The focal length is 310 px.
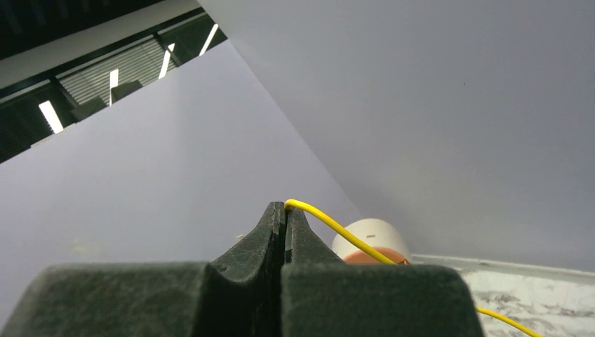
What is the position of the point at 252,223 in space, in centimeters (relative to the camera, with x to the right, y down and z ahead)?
(-13.9, 15.7, 90.0)

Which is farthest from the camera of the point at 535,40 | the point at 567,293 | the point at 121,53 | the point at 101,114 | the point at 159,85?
the point at 121,53

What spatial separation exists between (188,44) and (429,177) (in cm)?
290.8

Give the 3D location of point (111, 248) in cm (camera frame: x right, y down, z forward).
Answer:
(-44.7, 18.5, 71.9)

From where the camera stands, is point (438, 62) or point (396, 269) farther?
point (438, 62)

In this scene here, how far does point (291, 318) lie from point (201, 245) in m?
0.853

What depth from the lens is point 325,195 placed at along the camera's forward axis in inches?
41.05

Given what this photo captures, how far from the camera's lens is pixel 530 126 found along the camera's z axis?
53.5cm

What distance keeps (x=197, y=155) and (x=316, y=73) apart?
39.6cm

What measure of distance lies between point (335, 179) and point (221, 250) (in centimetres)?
45.2

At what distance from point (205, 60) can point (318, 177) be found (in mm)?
510

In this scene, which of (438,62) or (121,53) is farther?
(121,53)

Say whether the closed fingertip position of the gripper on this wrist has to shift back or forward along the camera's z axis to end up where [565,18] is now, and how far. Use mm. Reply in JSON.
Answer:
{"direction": "forward", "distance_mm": 263}

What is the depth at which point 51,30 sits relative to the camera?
2.418 meters

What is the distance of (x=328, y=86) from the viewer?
31.33 inches

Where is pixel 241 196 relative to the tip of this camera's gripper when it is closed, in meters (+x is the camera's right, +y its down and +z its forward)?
(-0.166, 0.059, 0.748)

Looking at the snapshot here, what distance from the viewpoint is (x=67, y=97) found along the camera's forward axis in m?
2.396

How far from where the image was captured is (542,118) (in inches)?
20.21

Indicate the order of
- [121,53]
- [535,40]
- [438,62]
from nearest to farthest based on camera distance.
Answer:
[535,40] < [438,62] < [121,53]

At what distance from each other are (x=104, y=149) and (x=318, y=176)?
24.71 inches

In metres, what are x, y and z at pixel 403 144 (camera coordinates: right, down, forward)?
(0.260, -0.063, 0.758)

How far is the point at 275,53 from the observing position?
0.850 m

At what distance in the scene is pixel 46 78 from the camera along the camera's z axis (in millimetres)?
2353

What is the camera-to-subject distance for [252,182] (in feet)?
3.027

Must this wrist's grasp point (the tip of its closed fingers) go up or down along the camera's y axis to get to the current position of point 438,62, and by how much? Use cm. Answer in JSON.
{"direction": "up", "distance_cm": 22.0}

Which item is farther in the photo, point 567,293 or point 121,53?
point 121,53

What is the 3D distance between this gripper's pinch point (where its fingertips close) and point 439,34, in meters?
0.526
